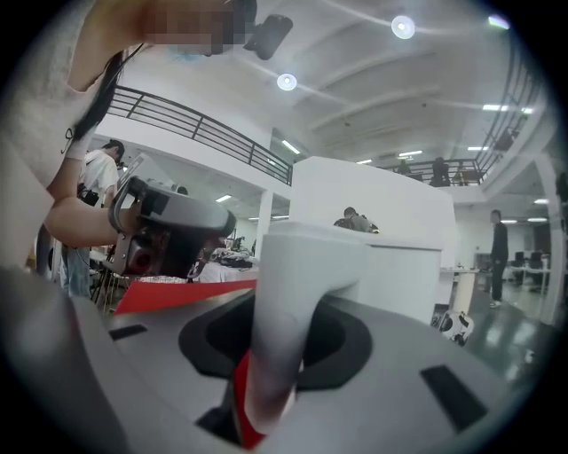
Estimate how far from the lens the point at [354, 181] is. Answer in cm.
The depth is 251 centimetres.
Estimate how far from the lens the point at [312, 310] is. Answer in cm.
The depth is 7 centimetres.
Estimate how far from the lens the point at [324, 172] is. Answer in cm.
The depth is 300 centimetres.
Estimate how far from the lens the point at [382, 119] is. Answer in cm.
The depth is 315 centimetres.
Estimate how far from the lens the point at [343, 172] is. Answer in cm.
The depth is 270 centimetres.
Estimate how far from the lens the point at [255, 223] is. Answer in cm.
The depth is 628 centimetres.
